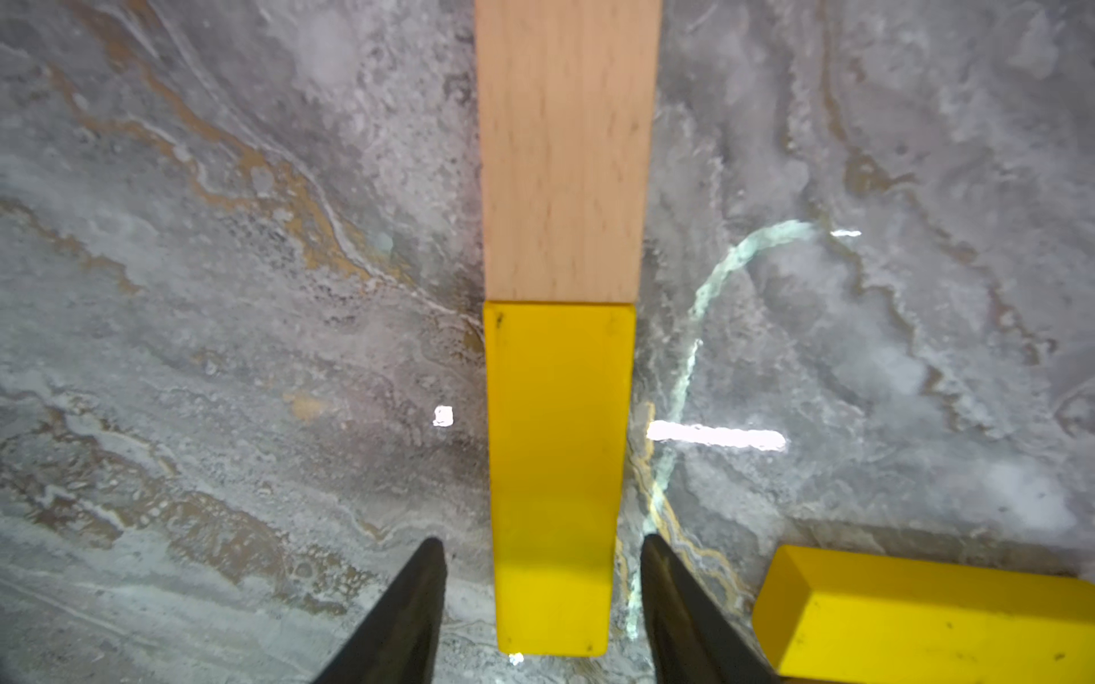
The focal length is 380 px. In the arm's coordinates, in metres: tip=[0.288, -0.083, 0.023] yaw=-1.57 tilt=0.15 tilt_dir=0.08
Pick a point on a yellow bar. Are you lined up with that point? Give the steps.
Yellow bar: pixel (557, 474)
Where the gripper would land: (543, 553)
Error right in the picture ≈ 0.003 m
Error up in the picture ≈ 0.024 m
Picture right, in the arm's axes = (cos(yaw), sin(yaw)) = (cos(-1.57), sin(-1.57)) = (0.001, -1.000)
Picture up, in the arm's axes = (-sin(yaw), cos(yaw)) = (1.000, 0.001)
Move = error right × picture right + error up × picture up = 0.003 × (0.001, -1.000) + 0.024 × (1.000, 0.001) = (0.024, -0.003) m
Goal = tip + move = (0.288, -0.083) + (0.024, -0.003) = (0.312, -0.086) m
Length of the move = √(0.024² + (-0.003)²) = 0.024 m
Lined up (within 0.02 m)? 0.024 ≥ 0.02, so no
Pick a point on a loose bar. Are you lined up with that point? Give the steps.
Loose bar: pixel (924, 615)
Where the gripper would land: (543, 553)
Error right in the picture ≈ 0.095 m
Error up in the picture ≈ -0.015 m
Picture right, in the arm's axes = (cos(yaw), sin(yaw)) = (cos(-1.57), sin(-1.57)) = (0.001, -1.000)
Picture up, in the arm's axes = (-sin(yaw), cos(yaw)) = (1.000, 0.001)
Move = error right × picture right + error up × picture up = 0.095 × (0.001, -1.000) + (-0.015) × (1.000, 0.001) = (-0.015, -0.095) m
Goal = tip + move = (0.288, -0.083) + (-0.015, -0.095) = (0.273, -0.178) m
Length of the move = √((-0.015)² + (-0.095)²) = 0.096 m
Lined up (within 0.02 m)? 0.096 ≥ 0.02, so no
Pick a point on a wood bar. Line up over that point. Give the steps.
Wood bar: pixel (567, 147)
Where the gripper would land: (543, 553)
Error right in the picture ≈ 0.004 m
Error up in the picture ≈ 0.085 m
Picture right, in the arm's axes = (cos(yaw), sin(yaw)) = (cos(-1.57), sin(-1.57)) = (0.001, -1.000)
Picture up, in the arm's axes = (-sin(yaw), cos(yaw)) = (1.000, 0.001)
Move = error right × picture right + error up × picture up = 0.004 × (0.001, -1.000) + 0.085 × (1.000, 0.001) = (0.085, -0.004) m
Goal = tip + move = (0.288, -0.083) + (0.085, -0.004) = (0.373, -0.087) m
Length of the move = √(0.085² + (-0.004)²) = 0.085 m
Lined up to begin with (within 0.02 m)? 0.085 ≥ 0.02, so no
